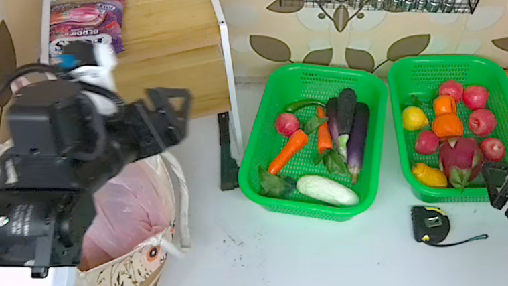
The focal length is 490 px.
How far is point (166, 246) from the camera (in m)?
0.695
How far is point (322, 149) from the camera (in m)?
1.054
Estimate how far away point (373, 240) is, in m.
0.956
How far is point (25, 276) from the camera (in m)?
0.394
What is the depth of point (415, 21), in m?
1.133
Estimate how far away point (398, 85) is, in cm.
110.3
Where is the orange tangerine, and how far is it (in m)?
(446, 125), 1.057 m
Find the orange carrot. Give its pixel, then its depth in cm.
(298, 140), 106.5 cm
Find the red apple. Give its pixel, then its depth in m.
(482, 122), 1.071 m
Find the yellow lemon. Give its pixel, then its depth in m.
(413, 119), 1.090 m
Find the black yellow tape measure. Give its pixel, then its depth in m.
(429, 224), 0.948 m
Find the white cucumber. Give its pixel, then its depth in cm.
(318, 186), 97.9 cm
